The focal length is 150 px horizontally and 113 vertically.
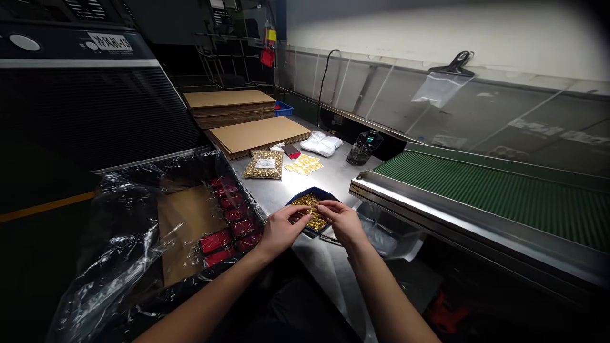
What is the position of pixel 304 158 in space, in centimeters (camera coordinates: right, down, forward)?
(1.2, -9.1, 77.7)

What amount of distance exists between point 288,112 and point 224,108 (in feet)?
1.551

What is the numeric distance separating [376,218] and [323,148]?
0.491 meters

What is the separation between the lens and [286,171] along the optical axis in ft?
2.295

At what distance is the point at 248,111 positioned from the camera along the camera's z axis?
94.6 centimetres

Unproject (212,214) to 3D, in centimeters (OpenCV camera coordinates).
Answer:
(-35.7, 22.8, 58.8)

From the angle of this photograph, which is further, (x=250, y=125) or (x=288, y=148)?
(x=250, y=125)

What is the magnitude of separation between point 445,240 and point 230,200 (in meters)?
0.625

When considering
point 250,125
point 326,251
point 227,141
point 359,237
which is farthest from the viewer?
point 250,125

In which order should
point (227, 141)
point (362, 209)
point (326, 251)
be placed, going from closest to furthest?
1. point (326, 251)
2. point (362, 209)
3. point (227, 141)

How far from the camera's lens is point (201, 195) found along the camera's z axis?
695 millimetres

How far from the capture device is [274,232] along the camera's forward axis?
0.284m

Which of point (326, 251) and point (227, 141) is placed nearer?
point (326, 251)

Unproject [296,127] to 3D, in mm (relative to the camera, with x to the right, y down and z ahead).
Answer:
(-41, -368, 936)

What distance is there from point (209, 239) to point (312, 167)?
554 mm

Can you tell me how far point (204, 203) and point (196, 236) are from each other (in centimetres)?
18.5

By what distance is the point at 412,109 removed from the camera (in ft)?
1.954

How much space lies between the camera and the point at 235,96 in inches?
37.14

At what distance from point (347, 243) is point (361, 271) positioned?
2.27 inches

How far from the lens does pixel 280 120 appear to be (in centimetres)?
101.7

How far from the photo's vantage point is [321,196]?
52.8cm

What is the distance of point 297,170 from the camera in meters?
0.718
